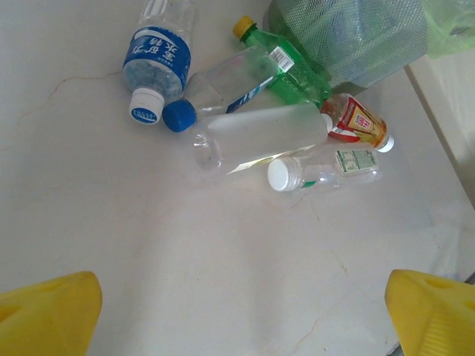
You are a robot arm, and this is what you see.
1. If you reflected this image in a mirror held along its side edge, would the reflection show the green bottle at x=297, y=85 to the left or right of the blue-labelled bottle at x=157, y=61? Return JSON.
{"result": "left"}
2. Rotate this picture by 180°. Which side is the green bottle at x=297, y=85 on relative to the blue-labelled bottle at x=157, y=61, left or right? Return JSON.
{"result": "left"}
